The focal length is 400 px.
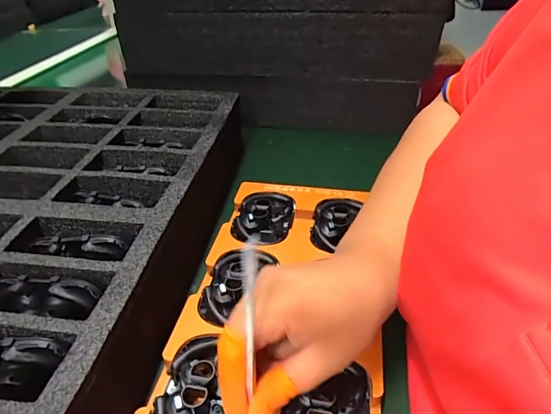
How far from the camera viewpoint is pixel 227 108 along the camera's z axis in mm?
477

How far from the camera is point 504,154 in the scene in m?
0.188

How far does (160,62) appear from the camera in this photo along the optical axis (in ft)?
1.898

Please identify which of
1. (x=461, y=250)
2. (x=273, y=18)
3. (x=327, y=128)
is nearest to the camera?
(x=461, y=250)

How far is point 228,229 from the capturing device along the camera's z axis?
1.302 ft

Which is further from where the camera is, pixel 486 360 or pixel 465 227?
pixel 465 227

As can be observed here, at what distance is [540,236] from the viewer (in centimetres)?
16.2

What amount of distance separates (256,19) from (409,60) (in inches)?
8.30

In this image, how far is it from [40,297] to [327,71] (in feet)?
1.487

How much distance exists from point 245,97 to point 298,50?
0.104m

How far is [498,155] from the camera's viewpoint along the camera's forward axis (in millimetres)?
190

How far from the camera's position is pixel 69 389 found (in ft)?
0.628

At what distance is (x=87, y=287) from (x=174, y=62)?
0.417m

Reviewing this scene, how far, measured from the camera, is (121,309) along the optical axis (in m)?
0.233

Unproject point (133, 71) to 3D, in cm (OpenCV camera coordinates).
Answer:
(-22.5, -21.3, 62.2)

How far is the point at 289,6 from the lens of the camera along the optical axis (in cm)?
52.0

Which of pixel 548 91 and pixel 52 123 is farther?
pixel 52 123

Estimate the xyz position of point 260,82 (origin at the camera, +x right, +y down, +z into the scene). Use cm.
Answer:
(-2.4, -18.1, 58.5)

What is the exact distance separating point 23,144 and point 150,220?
0.217 m

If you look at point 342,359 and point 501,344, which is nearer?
point 501,344

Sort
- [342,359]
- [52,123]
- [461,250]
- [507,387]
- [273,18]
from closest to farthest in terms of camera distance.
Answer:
[507,387], [461,250], [342,359], [52,123], [273,18]

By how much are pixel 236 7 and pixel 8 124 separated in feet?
1.064

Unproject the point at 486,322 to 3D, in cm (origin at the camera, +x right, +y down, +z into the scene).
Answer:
(8.7, 4.8, 16.5)
